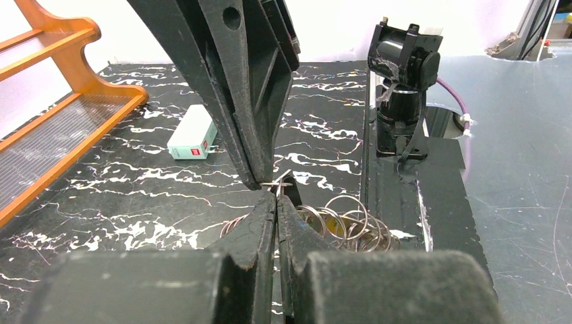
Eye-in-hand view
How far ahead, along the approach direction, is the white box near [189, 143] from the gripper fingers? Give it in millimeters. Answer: 229
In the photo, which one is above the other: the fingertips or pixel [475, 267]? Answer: the fingertips
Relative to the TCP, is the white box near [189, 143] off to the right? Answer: no
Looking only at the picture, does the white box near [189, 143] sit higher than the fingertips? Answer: yes
